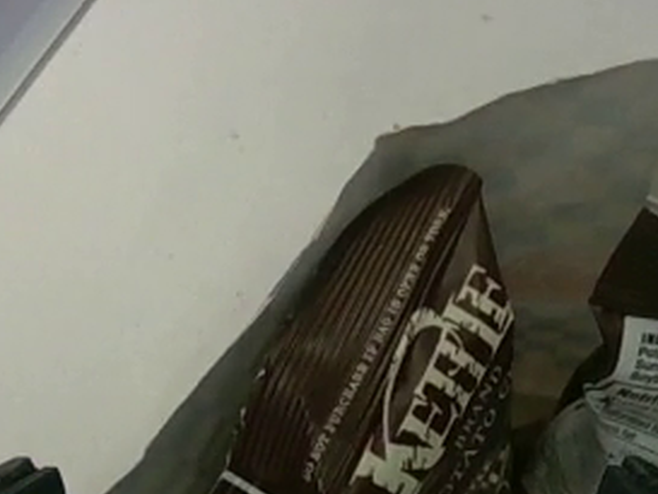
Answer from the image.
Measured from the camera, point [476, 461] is 8.3 inches away.
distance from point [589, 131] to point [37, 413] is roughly 13.7 inches
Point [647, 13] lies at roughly 19.2 inches from the camera.
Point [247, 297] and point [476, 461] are 10.6 inches apart.
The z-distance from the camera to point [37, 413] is 18.2 inches.
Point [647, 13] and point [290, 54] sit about 7.3 inches from each other.
